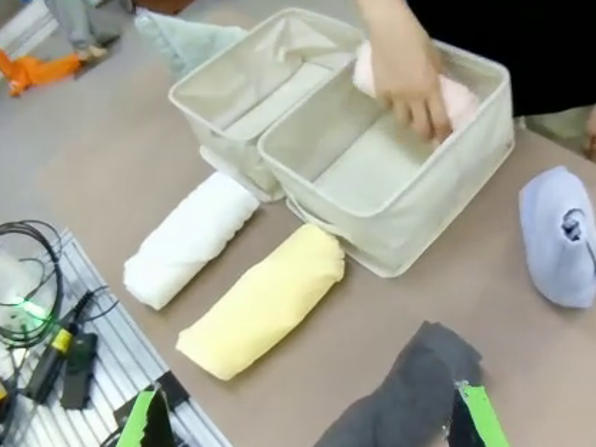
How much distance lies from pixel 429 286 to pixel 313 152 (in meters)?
0.26

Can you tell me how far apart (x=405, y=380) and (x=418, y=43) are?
0.40 meters

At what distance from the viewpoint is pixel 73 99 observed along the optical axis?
2.98 metres

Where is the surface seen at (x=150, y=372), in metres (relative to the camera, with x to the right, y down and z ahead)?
(-0.258, 0.256, 0.859)

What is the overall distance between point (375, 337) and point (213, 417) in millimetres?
226

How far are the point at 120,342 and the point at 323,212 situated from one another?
1.703 feet

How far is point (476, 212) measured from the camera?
66.0 cm

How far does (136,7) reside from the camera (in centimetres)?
334.4

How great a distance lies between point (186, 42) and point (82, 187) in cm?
34.9

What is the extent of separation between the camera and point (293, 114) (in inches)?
27.18

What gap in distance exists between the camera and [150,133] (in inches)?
39.04

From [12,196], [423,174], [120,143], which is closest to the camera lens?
[423,174]

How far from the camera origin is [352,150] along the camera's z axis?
0.79m

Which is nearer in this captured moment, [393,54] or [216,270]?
[393,54]

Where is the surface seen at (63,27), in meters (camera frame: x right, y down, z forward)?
(-1.532, -1.286, 3.008)

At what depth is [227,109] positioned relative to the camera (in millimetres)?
885

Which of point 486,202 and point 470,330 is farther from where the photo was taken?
point 486,202

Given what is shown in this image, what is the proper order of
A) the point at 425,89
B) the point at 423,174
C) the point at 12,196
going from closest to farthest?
the point at 423,174 → the point at 425,89 → the point at 12,196

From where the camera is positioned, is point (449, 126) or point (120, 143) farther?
point (120, 143)

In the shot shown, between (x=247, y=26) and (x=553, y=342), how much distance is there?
2.955 feet

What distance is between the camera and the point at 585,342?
1.702ft

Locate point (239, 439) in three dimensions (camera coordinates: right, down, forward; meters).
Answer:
(-0.073, 0.260, 0.592)

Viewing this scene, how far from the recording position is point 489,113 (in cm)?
58.8
